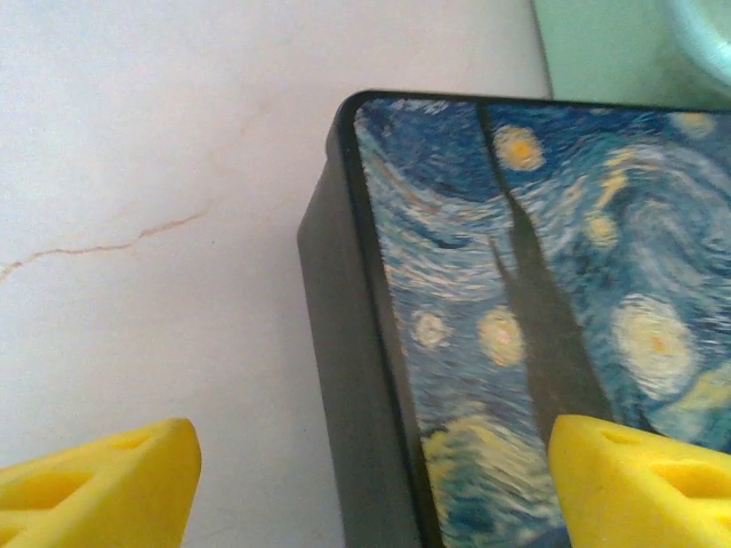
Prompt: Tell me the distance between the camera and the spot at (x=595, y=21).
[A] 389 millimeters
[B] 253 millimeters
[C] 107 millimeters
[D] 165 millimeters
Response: [B]

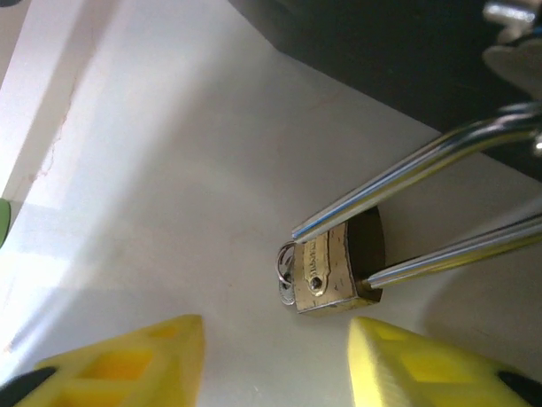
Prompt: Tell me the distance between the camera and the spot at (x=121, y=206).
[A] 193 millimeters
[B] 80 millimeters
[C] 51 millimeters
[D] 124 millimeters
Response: [A]

